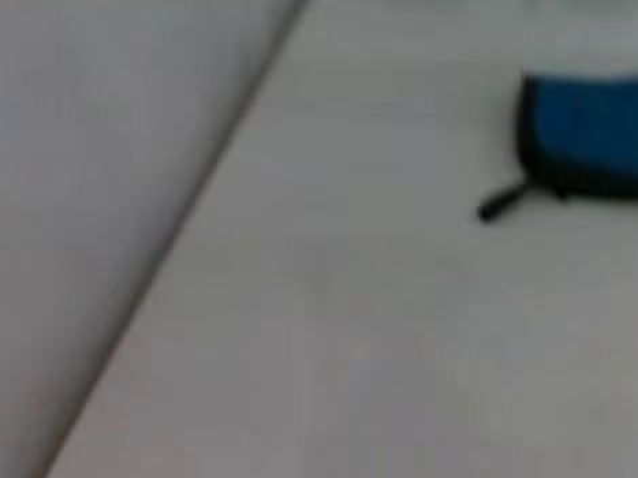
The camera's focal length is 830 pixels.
Q1. Please tell me the depth of the spot at pixel (361,59) as seen from the camera.
A1. 65.7 centimetres

Q2. So how far away from us is the spot at pixel (514,316) in this picture?
A2. 46.7 centimetres

Q3. What's farther from the viewpoint: the spot at pixel (55,157) or the spot at pixel (126,206)?
A3. the spot at pixel (126,206)

Q4. How much distance separates the camera from the spot at pixel (230,313)?
A4. 50.7 centimetres

Q5. Is it the spot at pixel (616,77) or the spot at pixel (472,475) that's farther from the camera?
A5. the spot at pixel (616,77)

Q6. Straight-line distance, the spot at pixel (472,475) to the spot at pixel (514,316)?
A6. 9.6 centimetres

Q7. Any idea how far the spot at pixel (361,59) is from the spot at pixel (230,313)?
A7. 25.6 centimetres

